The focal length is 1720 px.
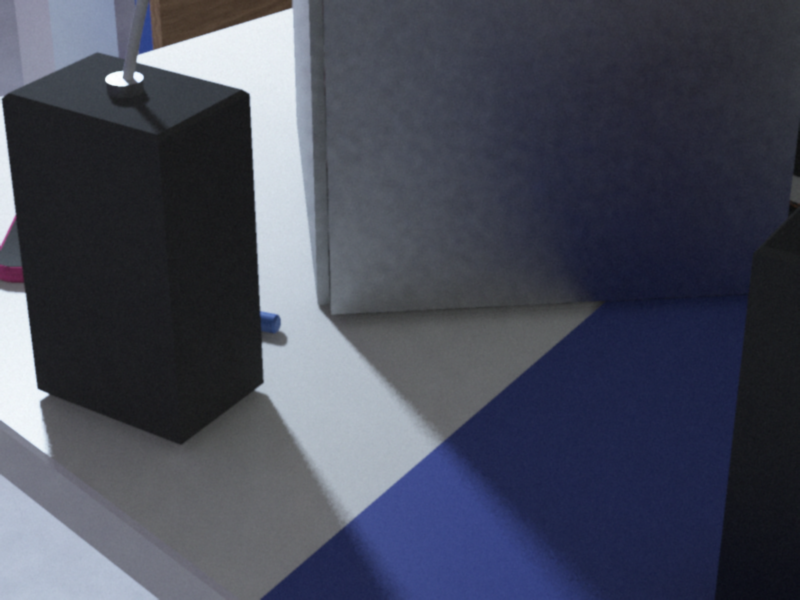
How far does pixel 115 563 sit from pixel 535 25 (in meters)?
0.267

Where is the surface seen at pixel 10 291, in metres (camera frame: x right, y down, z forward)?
(-0.175, -0.004, 0.772)

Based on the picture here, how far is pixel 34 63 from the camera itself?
272.8 cm

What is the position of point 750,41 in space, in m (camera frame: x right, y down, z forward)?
(0.143, -0.105, 0.702)

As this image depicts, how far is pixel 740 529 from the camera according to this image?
0.522 meters

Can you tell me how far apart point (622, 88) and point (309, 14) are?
0.432 ft

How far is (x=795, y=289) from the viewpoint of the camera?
47.7cm

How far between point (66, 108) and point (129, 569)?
0.170 m

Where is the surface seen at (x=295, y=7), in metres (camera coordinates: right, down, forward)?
(-0.052, -0.145, 0.855)

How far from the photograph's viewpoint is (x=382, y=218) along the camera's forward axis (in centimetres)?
72.5

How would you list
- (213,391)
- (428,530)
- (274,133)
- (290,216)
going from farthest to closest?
(274,133)
(290,216)
(213,391)
(428,530)

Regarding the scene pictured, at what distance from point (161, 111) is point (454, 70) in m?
0.136

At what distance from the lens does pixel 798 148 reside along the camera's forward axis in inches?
31.59

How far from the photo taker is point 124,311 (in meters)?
0.645

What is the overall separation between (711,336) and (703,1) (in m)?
0.142

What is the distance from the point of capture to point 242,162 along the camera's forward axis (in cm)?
64.4

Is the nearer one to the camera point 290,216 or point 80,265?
point 80,265

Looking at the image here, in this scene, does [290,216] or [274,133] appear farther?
[274,133]

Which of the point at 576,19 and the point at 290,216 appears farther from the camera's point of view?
the point at 290,216

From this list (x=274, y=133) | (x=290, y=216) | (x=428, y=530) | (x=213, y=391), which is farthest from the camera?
(x=274, y=133)

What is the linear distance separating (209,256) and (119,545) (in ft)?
0.367

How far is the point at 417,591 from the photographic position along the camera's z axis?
58.5 centimetres

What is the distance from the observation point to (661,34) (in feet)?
2.285
